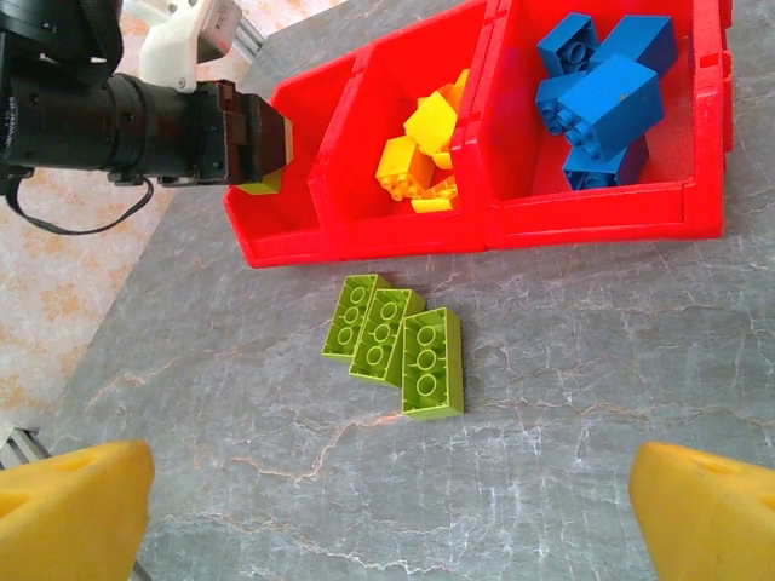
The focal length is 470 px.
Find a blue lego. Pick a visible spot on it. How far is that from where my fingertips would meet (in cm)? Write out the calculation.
Where the fingertips would meet: pixel (394, 464), depth ≈ 9.3 cm
Blue lego: pixel (566, 49), depth ≈ 30.7 cm
Forward = object depth - fingertip depth = 30.7 - 9.3 = 21.4 cm
Right of the fingertips ≈ 11.3 cm
Down from the fingertips ≈ -19.0 cm
Straight-line distance = sqrt(forward^2 + right^2 + down^2) = sqrt(21.4^2 + 11.3^2 + (-19.0)^2) = 30.8 cm
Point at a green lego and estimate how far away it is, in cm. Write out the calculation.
Position in the image: (378, 357)
Opposite edges: (374, 380), (402, 289)
Span in pixels = sqrt((402 - 374)^2 + (380 - 289)^2) = 95 px
Real span ≈ 6.4 cm
Depth = focal length * real span / span in pixels = 470 * 6.4 / 95 = 31.7 cm
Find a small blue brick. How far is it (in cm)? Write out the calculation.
Position in the image: (614, 105)
Opposite edges: (587, 75), (636, 138)
Span in pixels = sqrt((636 - 587)^2 + (138 - 75)^2) = 80 px
Real span ≈ 4.3 cm
Depth = focal length * real span / span in pixels = 470 * 4.3 / 80 = 25.3 cm
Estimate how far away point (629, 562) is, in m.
0.204
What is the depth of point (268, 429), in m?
0.370
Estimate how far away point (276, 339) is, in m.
0.414
